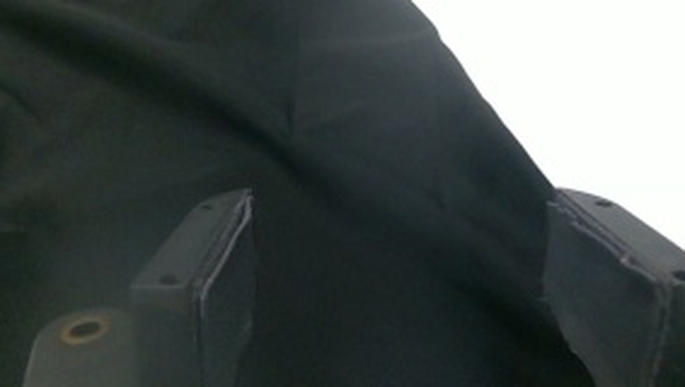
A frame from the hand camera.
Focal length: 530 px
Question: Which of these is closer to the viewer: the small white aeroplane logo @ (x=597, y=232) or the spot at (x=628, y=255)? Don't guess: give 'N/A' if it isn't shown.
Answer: N/A

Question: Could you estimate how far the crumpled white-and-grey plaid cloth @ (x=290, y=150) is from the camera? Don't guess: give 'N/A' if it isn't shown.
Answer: N/A

